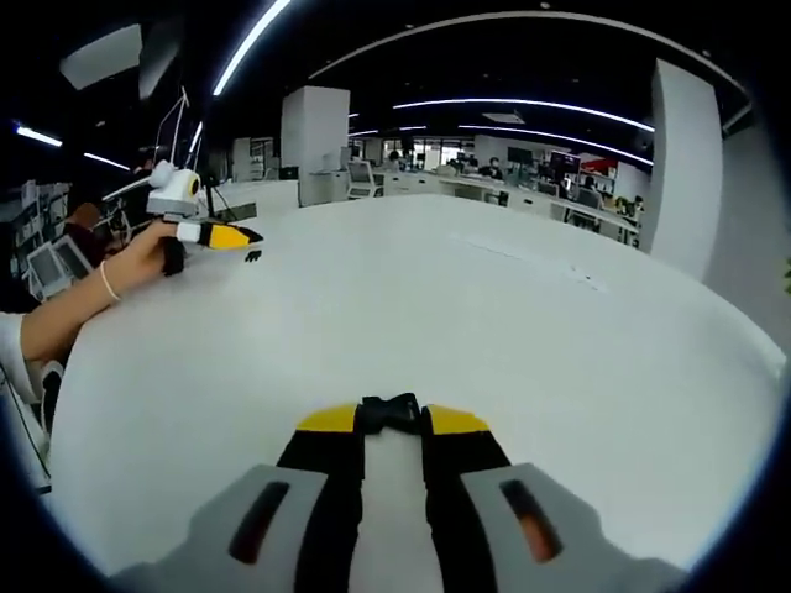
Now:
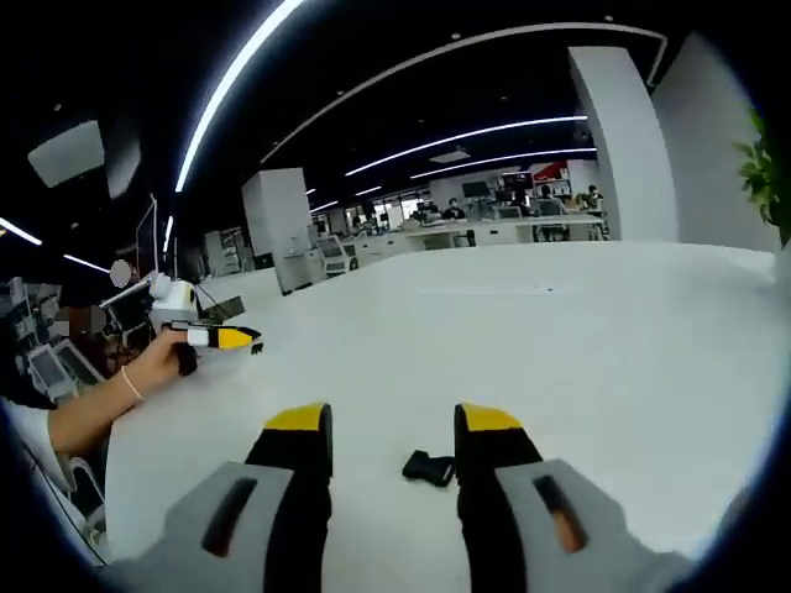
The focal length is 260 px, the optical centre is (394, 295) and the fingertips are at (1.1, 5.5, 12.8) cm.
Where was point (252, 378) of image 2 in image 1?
[238, 287]
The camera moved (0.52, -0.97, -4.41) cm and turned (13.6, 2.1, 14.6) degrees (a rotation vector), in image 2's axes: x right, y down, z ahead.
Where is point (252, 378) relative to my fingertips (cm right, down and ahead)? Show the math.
In image 1: (238, 287)
Lens distortion: too large to triangulate
Depth ≈ 27.6 cm
Right of the camera ≈ -17.7 cm
Down from the camera ≈ 10.4 cm
From the fingertips = (right, down, depth) − fingertips = (-17.7, 10.4, 27.6) − (1.1, 5.5, 12.8) = (-18.8, 4.9, 14.8) cm
Between the fingers? no
